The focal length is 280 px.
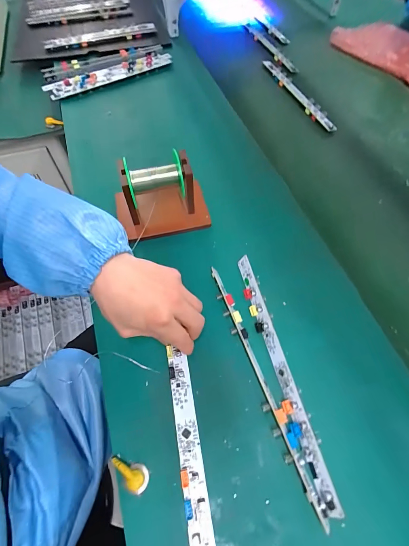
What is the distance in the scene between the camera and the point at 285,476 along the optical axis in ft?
0.94

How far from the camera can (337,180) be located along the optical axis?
0.50 metres

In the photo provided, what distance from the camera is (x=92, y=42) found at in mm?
708

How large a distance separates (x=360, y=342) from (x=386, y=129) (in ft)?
1.51

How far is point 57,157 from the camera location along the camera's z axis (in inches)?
28.18

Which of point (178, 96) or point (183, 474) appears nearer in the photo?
point (183, 474)

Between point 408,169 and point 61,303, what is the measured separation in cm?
93.0

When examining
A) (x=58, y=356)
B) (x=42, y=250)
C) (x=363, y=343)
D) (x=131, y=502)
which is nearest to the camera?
(x=42, y=250)

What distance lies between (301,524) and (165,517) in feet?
0.42

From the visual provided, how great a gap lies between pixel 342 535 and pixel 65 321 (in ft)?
2.66

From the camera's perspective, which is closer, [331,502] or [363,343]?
[331,502]

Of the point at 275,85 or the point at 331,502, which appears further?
the point at 275,85

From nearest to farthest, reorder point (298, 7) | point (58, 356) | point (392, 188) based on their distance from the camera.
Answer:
point (392, 188), point (58, 356), point (298, 7)

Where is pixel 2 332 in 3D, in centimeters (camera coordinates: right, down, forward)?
(-59.3, 17.5, 82.8)

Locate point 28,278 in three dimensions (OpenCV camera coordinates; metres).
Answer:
(-0.157, 0.005, 0.252)

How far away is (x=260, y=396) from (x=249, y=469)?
0.07 metres

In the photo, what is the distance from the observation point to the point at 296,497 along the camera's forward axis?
27.8 cm

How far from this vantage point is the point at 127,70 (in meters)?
0.65

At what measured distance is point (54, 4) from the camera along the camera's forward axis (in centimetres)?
82.8

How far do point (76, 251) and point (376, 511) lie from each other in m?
0.37

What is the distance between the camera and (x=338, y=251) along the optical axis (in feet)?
1.40

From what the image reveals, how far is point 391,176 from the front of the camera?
19.64 inches

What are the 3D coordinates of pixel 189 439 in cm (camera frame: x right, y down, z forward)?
(-1.5, 16.3, 27.7)
